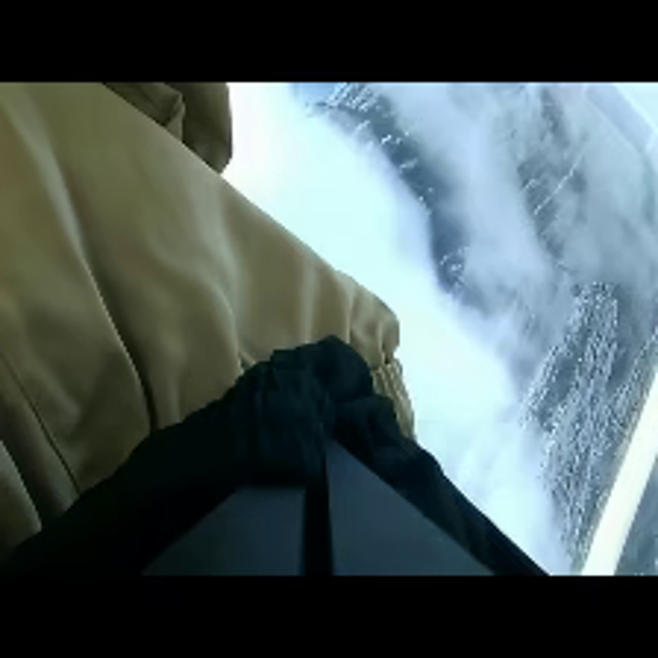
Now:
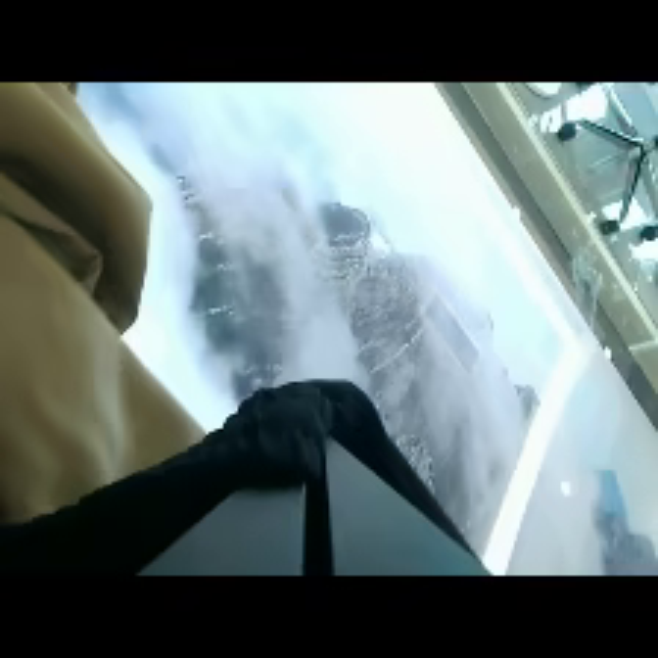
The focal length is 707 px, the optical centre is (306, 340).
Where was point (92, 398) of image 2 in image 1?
[199, 241]
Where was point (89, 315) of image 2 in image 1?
[183, 160]
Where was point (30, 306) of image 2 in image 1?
[123, 162]
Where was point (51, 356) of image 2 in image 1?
[152, 208]
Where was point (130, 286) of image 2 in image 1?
[221, 120]
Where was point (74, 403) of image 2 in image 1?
[183, 249]
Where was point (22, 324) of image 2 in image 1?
[118, 181]
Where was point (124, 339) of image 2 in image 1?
[225, 177]
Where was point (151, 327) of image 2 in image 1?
[249, 160]
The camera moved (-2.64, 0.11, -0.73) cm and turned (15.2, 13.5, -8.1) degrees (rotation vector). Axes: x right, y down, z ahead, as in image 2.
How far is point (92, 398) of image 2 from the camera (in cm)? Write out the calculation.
Match in image 1: (199, 241)
Lens distortion: small
Corrected for the turn = (199, 241) rotated by (-15.2, -13.5, 8.1) degrees = (22, 402)
Parallax in x = 22 − 92 = -70 px
Pixels from centre = 22 − 306 = -284 px
Depth = (focal length × move right − pixels from centre × move ahead) ÷ parallax = (707 × (-2.64) − (-284) × (-0.73)) ÷ (-70) = (-1866.48 − 207.32) ÷ (-70) = -2073.8 ÷ (-70) = 29.6 cm
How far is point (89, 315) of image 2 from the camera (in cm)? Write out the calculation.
Match in image 1: (183, 160)
Lens distortion: small
Corrected for the turn = (183, 160) rotated by (-15.2, -13.5, 8.1) degrees = (23, 318)
Parallax in x = 23 − 89 = -66 px
Pixels from centre = 23 − 306 = -283 px
Depth = (focal length × move right − pixels from centre × move ahead) ÷ parallax = (707 × (-2.64) − (-283) × (-0.73)) ÷ (-66) = (-1866.48 − 206.59) ÷ (-66) = -2073.07 ÷ (-66) = 31.4 cm
